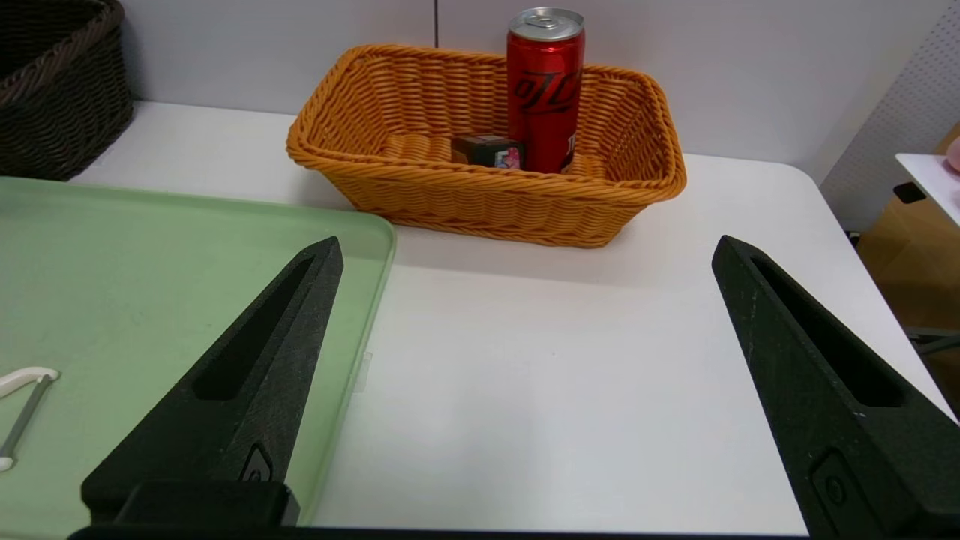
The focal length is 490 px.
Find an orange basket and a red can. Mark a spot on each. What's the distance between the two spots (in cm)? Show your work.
Orange basket: at (401, 98), depth ≈ 48.5 cm
Red can: at (544, 36), depth ≈ 32.7 cm
Difference in the image plane ≈ 12.5 cm
Depth difference = 48.5 − 32.7 = 15.8 cm
Distance = √(difference in the image plane² + depth difference²) = √(12.5² + 15.8²) = 20.1 cm
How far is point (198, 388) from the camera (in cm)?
8.1
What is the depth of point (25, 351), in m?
0.318
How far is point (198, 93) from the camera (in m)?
0.533
